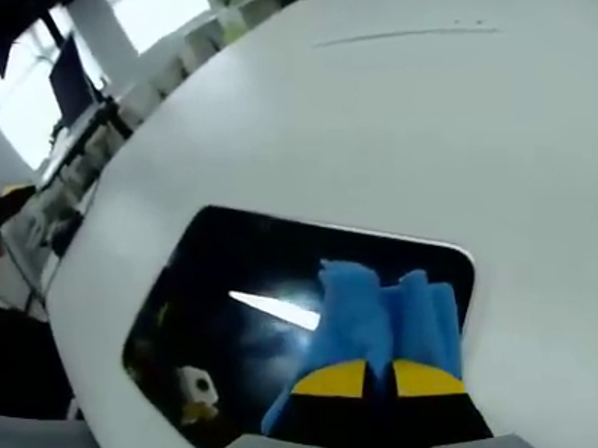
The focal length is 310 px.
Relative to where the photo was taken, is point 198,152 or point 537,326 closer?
point 537,326

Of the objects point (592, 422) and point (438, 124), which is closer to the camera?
point (592, 422)

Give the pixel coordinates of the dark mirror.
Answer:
[195,306]

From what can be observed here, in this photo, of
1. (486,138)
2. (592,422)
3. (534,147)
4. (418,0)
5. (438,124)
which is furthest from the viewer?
(418,0)

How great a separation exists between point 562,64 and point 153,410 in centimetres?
45.8

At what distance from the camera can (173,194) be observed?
12.80 inches

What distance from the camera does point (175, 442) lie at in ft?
0.483

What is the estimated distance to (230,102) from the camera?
1.399ft

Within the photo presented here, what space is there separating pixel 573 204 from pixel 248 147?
0.931ft

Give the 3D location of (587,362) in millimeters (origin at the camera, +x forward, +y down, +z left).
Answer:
(77, 62, -119)

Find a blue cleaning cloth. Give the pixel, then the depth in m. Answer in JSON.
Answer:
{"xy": [377, 313], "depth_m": 0.111}

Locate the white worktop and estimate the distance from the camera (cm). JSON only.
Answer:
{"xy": [581, 131], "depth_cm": 14.0}

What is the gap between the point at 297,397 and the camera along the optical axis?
3.18 inches

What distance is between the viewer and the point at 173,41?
398.9 cm

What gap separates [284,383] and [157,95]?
499.8 cm

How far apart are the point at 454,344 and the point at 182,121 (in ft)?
1.714

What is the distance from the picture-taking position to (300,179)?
234 mm

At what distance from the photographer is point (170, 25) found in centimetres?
386.5

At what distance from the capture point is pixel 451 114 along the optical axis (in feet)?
0.675

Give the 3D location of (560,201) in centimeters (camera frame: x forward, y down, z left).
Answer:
(12.5, -1.3, -14.4)
